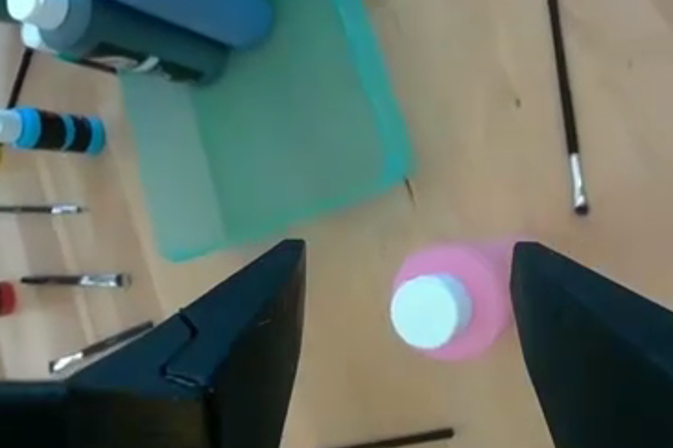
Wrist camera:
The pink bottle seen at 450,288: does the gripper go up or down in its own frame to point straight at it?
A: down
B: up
A: down
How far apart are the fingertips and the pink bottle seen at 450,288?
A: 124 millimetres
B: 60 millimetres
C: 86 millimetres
A: 124 millimetres
